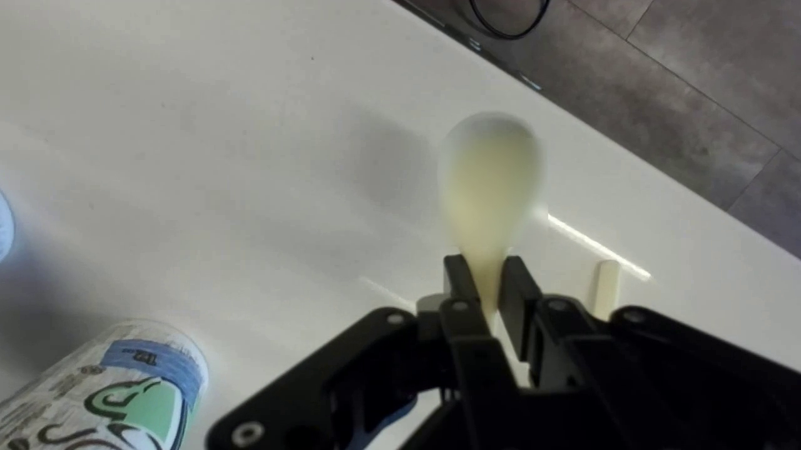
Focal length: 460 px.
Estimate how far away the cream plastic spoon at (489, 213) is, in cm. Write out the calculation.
Physical span ≈ 3.2 cm
Edges: (441, 207), (523, 218)
Span in pixels = √((523 - 441)² + (218 - 207)²) = 83 px
Distance = focal length · physical span / span in pixels = 460 · 3.2 / 83 = 17.7 cm
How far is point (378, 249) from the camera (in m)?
0.22
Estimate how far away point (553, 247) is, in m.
0.21
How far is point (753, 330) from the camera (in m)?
0.23
